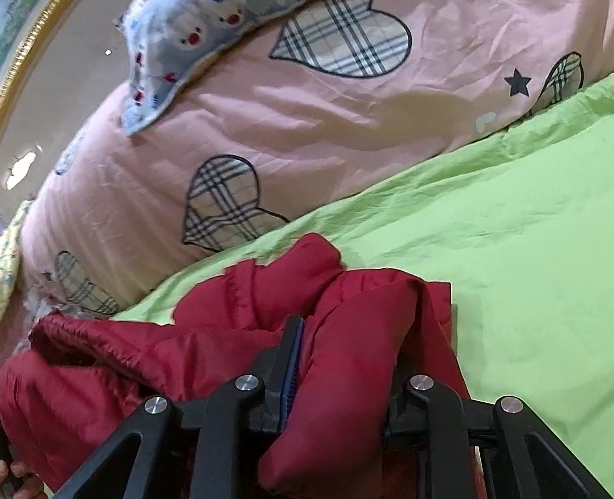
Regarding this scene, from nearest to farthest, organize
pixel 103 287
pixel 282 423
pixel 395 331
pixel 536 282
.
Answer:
pixel 282 423 → pixel 395 331 → pixel 536 282 → pixel 103 287

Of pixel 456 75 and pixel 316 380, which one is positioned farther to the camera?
pixel 456 75

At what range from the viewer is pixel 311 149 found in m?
0.41

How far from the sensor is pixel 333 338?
94mm

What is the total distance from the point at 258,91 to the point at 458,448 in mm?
437

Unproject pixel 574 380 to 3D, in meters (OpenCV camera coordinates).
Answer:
(0.196, 0.101, 0.144)

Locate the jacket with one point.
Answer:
[364,332]

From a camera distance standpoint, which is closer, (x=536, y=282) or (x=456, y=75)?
(x=536, y=282)

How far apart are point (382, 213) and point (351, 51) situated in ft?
0.77

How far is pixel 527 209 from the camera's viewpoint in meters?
0.28

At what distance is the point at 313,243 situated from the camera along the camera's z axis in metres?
0.36

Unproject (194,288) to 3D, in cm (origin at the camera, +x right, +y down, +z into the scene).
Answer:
(-16.1, 5.5, 40.9)

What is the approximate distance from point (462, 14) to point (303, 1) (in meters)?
0.23

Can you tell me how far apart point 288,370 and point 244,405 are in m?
0.02

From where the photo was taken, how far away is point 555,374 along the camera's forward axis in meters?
0.16

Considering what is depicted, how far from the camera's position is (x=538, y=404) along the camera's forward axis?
15.4cm

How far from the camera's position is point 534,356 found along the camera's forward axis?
0.595ft

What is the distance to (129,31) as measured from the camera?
13.65 inches
